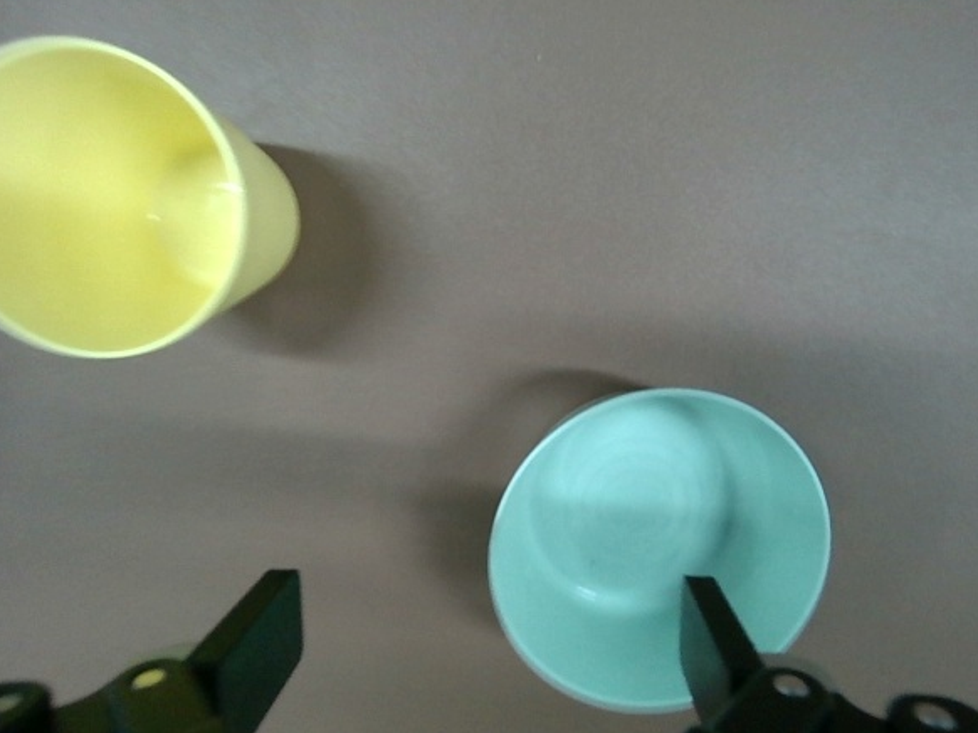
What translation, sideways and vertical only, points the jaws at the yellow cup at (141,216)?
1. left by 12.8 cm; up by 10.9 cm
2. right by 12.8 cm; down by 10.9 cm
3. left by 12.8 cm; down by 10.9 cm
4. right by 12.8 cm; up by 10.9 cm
1
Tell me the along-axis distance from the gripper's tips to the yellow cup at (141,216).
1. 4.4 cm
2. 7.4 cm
2
